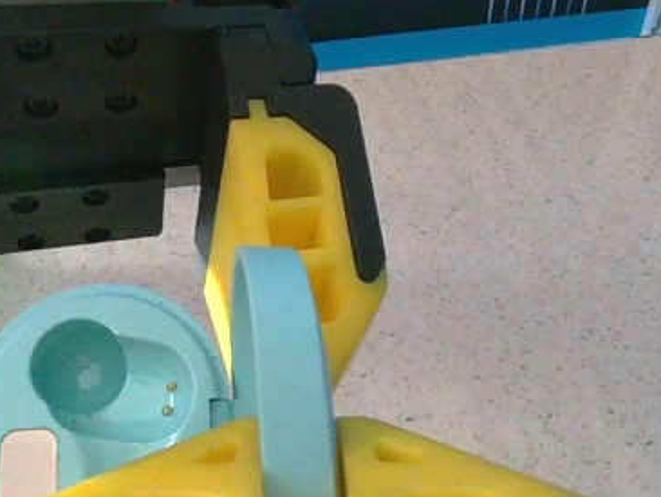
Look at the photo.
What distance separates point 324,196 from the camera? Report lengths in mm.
129 mm

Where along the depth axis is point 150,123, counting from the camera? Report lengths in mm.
148 mm

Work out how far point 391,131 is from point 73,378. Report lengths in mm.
562 mm

